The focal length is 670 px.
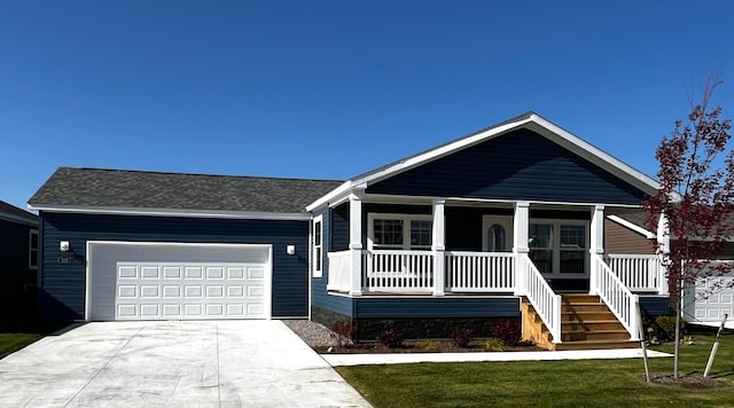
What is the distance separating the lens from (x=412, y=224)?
17703 millimetres

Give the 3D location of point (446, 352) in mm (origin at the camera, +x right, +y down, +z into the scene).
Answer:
(1553, 2894, 13125)

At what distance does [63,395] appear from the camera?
8633mm

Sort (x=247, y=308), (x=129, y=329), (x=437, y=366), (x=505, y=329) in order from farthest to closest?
(x=247, y=308)
(x=129, y=329)
(x=505, y=329)
(x=437, y=366)

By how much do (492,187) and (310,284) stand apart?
23.5 feet

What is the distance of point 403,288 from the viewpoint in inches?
582

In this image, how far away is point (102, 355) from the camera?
12.1 m

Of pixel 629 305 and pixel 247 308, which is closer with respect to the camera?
pixel 629 305

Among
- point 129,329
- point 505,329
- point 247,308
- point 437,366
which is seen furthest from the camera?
point 247,308

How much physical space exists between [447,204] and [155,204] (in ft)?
28.2

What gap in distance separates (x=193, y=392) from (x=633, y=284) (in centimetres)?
1113

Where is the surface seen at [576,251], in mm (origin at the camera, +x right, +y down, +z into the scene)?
(5725, 1302, 18422)

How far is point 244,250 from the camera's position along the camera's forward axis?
1994 centimetres

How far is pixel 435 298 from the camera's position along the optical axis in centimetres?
1466

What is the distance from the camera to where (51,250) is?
1844cm

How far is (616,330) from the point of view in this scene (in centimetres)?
1432

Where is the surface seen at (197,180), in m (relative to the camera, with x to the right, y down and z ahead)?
(-5.66, -0.79, 22.55)

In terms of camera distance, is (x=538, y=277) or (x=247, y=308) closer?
(x=538, y=277)

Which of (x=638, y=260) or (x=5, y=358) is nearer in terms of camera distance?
(x=5, y=358)

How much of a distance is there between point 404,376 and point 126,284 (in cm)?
1157

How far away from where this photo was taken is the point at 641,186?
16281 mm

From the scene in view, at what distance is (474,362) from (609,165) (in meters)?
6.93

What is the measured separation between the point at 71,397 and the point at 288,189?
14266mm
